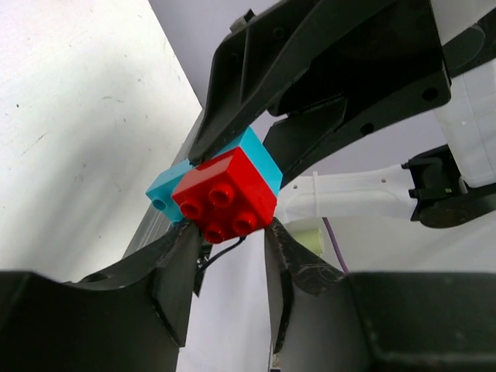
end effector lateral offset to the small red plastic lego brick at (222, 194): Left 0.2 centimeters
finger-to-small teal brick at (246, 141) gap: 4.1 centimeters
